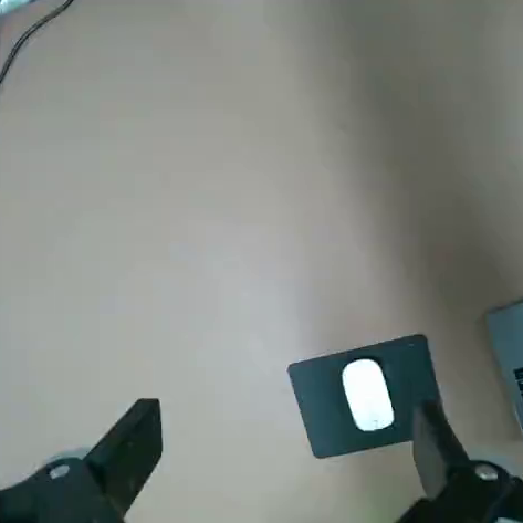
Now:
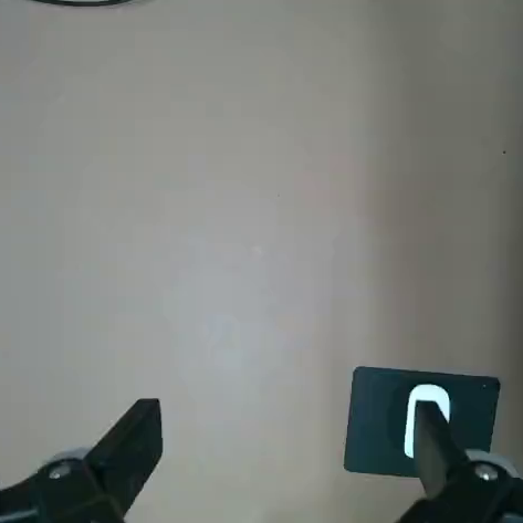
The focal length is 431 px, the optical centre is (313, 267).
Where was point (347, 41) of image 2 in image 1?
[165, 83]
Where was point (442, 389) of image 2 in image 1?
[372, 361]
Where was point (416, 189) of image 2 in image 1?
[276, 190]
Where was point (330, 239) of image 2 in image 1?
[220, 261]
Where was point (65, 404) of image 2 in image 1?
hidden
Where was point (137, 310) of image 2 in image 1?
[88, 376]
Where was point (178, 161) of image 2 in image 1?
[70, 241]
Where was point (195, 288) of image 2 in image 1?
[126, 342]
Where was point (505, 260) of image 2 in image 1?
[384, 224]
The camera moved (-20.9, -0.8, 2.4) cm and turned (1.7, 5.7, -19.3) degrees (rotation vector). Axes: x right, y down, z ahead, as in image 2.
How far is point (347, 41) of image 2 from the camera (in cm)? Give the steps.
In image 1: (165, 83)
Lens distortion: small
With the camera's turn undone = (165, 83) rotated by (-1.7, -5.7, 19.3) degrees = (188, 46)
Disparity in x = 188 − 347 = -159 px
Pixels from centre = 188 − 313 = -125 px
Depth = (focal length × move right − pixels from centre × move ahead) / disparity = (431 × (-20.9) − (-125) × 2.4) / (-159) = (-9007.9 − (-300)) / (-159) = -8707.9 / (-159) = 54.8 cm
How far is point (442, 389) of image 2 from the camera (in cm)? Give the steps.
In image 1: (372, 361)
Lens distortion: small
With the camera's turn undone = (372, 361) rotated by (-1.7, -5.7, 19.3) degrees = (293, 381)
Disparity in x = 293 − 442 = -149 px
Pixels from centre = 293 − 313 = -20 px
Depth = (focal length × move right − pixels from centre × move ahead) / disparity = (431 × (-20.9) − (-20) × 2.4) / (-149) = (-9007.9 − (-48)) / (-149) = -8959.9 / (-149) = 60.1 cm
